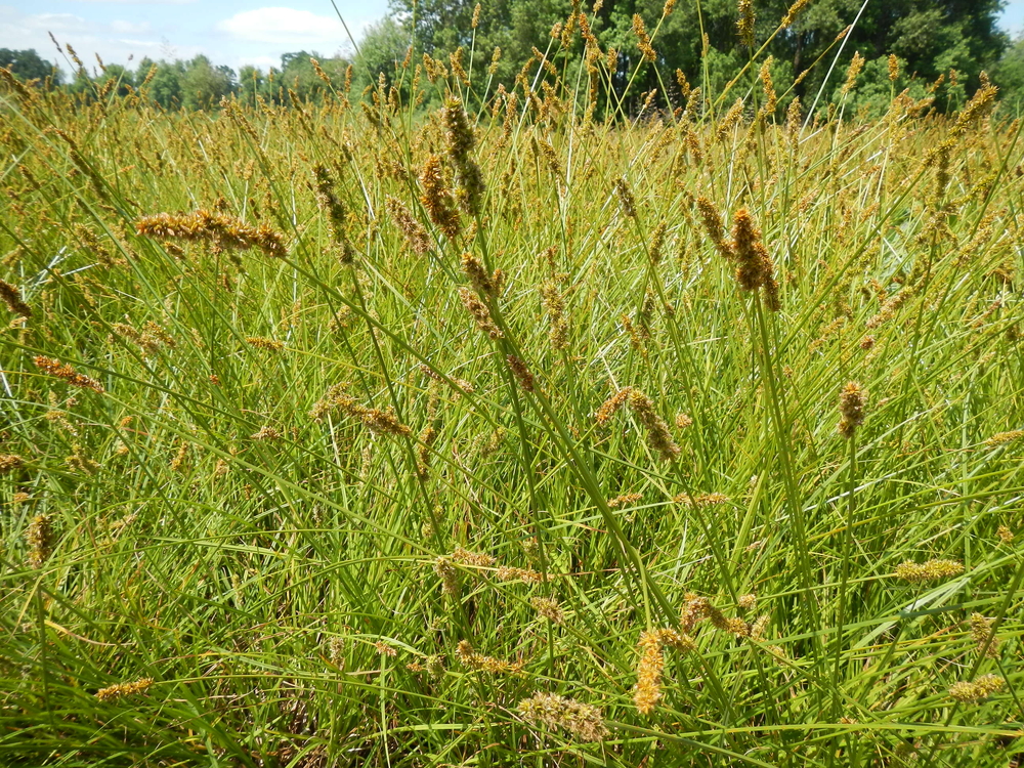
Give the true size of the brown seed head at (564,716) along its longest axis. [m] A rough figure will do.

I'd guess 0.04 metres.

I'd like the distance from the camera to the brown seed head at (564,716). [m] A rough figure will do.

Close to 0.32 metres.

